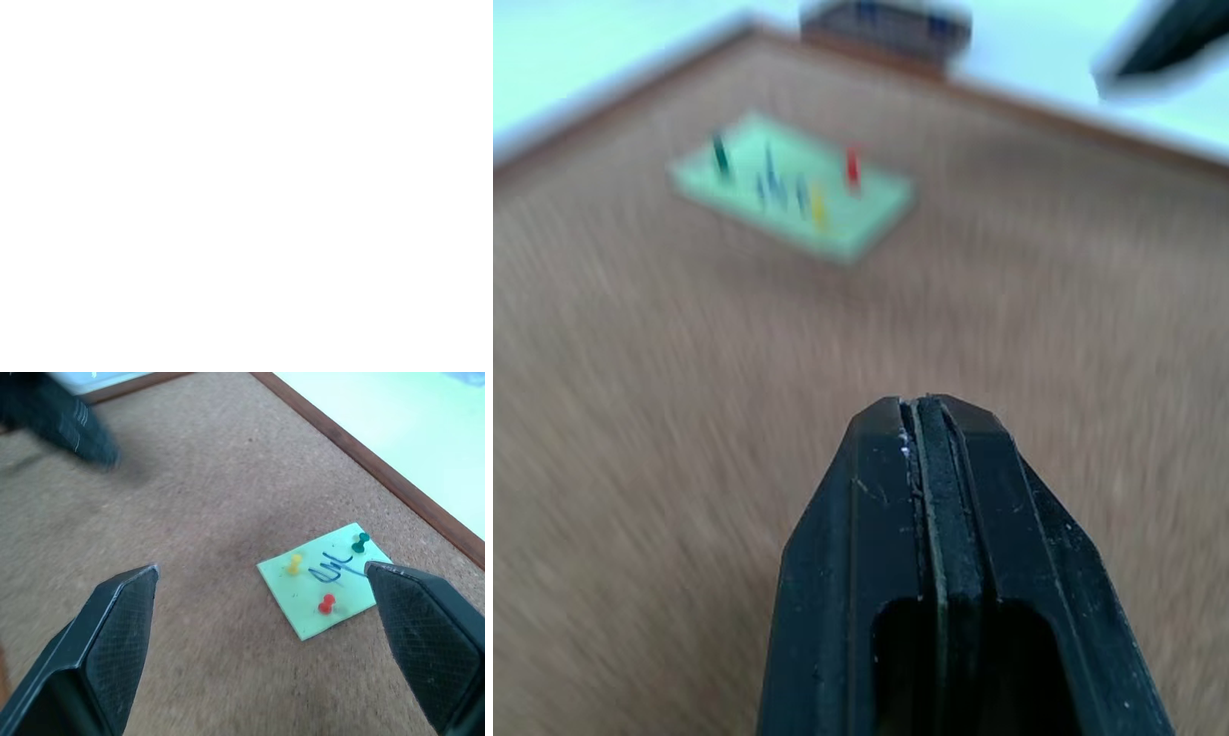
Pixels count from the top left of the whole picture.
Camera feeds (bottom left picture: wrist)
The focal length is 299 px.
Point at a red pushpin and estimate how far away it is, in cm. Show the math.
Position in the image: (326, 602)
Edges: (322, 613), (331, 594)
Span in pixels = √((331 - 322)² + (613 - 594)²) = 21 px
Actual span ≈ 1.2 cm
Distance = focal length · actual span / span in pixels = 299 · 1.2 / 21 = 17.1 cm
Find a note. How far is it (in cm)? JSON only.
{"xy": [325, 577], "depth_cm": 17.9}
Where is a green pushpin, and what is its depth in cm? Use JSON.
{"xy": [359, 543], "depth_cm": 18.8}
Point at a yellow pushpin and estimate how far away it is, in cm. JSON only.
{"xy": [294, 564], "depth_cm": 18.3}
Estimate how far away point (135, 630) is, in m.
0.080
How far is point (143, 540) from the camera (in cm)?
19.3
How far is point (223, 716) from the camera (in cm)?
14.0
